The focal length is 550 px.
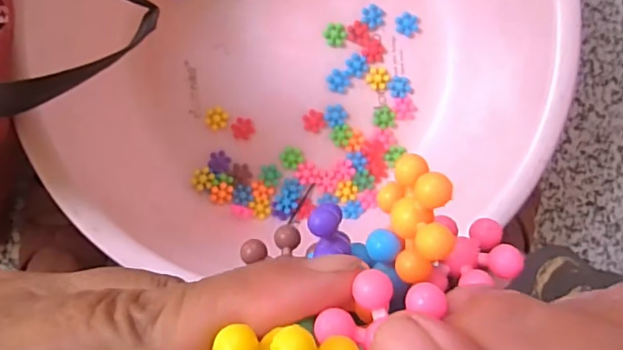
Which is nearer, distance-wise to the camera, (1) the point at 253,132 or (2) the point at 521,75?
(2) the point at 521,75

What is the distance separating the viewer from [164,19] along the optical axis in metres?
0.622

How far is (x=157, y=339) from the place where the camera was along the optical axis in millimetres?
98

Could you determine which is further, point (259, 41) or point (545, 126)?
point (259, 41)

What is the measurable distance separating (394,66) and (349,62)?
5.7 cm

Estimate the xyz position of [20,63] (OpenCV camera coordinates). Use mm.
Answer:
(-240, -92, 458)

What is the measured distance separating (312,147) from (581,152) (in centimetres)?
33.5

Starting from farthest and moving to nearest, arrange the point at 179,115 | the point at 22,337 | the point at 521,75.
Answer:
1. the point at 179,115
2. the point at 521,75
3. the point at 22,337

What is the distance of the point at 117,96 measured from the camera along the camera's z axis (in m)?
0.594

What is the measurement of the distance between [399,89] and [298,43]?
12.9 centimetres

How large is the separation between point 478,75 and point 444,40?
0.067m

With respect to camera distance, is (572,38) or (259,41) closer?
(572,38)

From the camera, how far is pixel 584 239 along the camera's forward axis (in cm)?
69.7

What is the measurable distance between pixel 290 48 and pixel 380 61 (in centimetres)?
10.7

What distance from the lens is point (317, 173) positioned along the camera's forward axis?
652 mm

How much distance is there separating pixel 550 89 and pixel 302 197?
29.1cm

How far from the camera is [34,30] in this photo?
1.541 ft

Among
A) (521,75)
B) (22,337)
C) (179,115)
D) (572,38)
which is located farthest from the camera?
(179,115)

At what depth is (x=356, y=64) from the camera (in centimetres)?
64.1

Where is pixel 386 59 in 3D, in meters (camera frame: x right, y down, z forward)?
(0.088, -0.136, 0.654)

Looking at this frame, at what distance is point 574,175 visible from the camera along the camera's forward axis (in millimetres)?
688

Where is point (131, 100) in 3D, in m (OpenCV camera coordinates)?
(-0.195, -0.080, 0.602)

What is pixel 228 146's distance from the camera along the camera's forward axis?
0.643m
